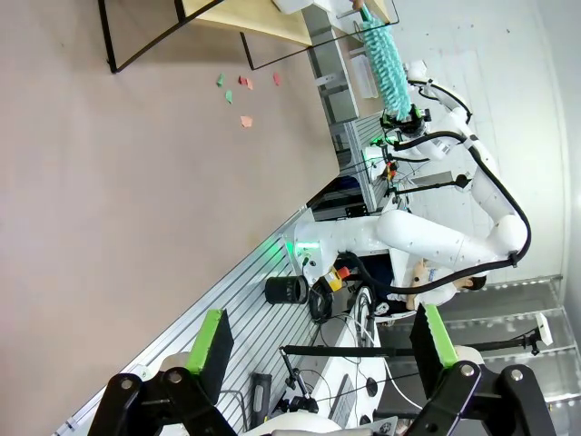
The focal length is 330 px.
range to the point at column 497, row 153 (millimeters) ... 3055
the point at column 285, row 289 depth from viewpoint (millimeters) ... 904
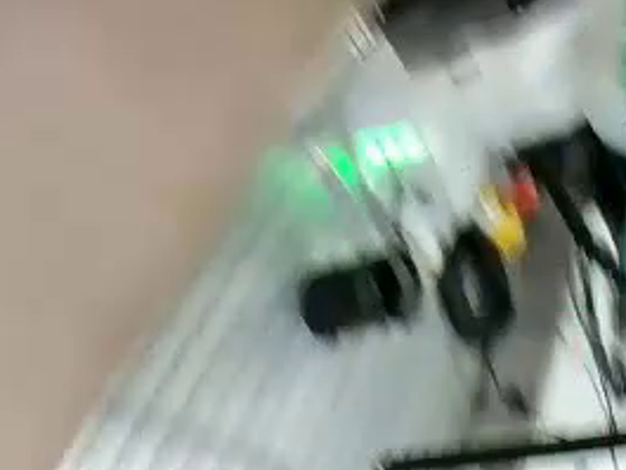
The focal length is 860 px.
range to the point at column 3, row 220 (millimeters) ... 482
the point at column 83, row 317 depth from viewpoint (millimeters) ... 511
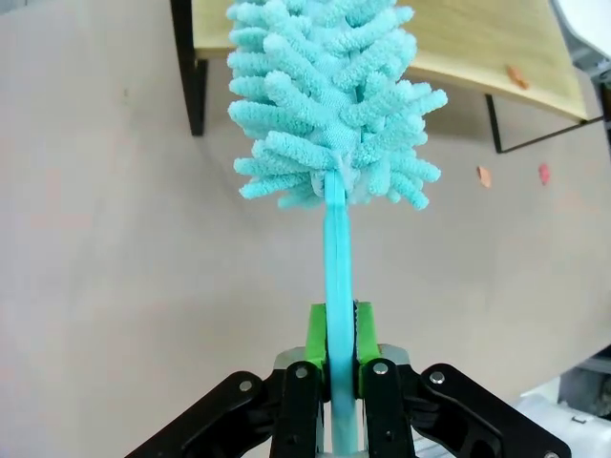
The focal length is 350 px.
range to the point at column 291, row 427 (millimeters) ... 79
the point at column 363, row 172 depth from viewpoint (millimeters) ... 120
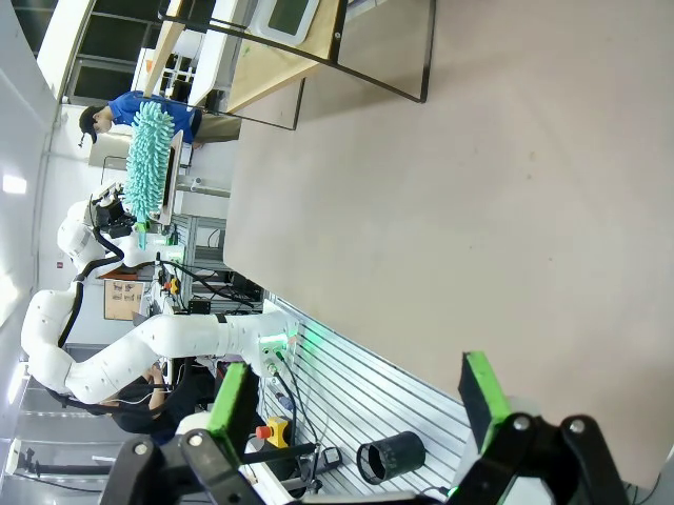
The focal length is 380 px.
range to the point at column 361, row 201 (millimeters) ... 601
the point at column 407, row 189 depth from viewpoint (millimeters) ... 516
